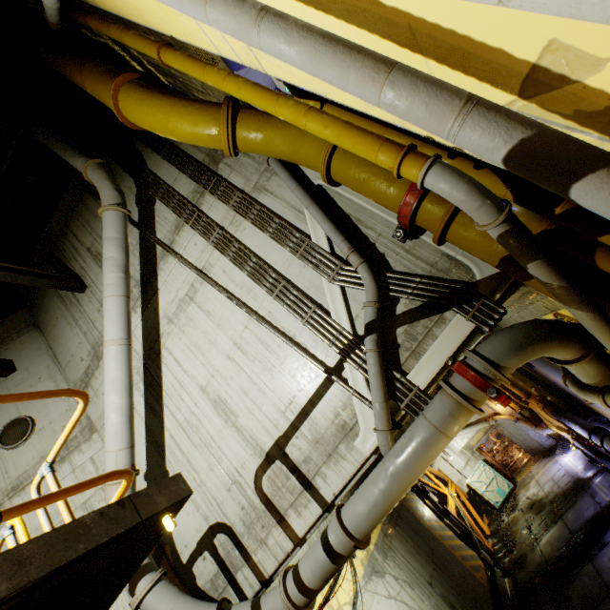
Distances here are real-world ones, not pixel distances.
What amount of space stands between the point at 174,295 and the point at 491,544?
19249 mm

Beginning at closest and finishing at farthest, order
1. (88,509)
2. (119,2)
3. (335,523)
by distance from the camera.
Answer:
(335,523) < (119,2) < (88,509)

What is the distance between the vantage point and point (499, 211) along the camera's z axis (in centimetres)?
268

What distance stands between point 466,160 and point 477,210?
80 cm

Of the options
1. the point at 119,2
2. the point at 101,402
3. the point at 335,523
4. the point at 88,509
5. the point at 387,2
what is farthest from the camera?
the point at 101,402

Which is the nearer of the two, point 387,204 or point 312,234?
point 387,204

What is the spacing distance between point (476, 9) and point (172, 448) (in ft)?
26.0

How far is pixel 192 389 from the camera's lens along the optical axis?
6.70 m

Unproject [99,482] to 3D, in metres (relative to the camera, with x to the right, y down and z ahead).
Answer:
(-1.63, 1.41, 2.42)

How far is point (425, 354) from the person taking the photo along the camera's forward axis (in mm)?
4703

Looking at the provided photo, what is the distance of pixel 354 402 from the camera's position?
5066mm

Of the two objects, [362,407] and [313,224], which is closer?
[362,407]

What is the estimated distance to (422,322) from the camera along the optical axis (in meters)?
4.88

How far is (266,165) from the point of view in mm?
6660

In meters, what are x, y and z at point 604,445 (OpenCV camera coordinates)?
(8.65, 4.06, 8.80)

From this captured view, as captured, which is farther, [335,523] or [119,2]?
[119,2]

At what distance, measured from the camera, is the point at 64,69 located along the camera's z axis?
690cm

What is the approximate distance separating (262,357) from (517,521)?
17.7 m

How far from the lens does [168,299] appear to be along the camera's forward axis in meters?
7.39

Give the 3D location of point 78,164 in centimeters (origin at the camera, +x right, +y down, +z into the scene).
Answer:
(-544, -338, 734)

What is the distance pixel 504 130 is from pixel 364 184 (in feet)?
10.9

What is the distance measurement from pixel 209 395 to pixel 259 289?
8.20ft

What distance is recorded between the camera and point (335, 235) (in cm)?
530
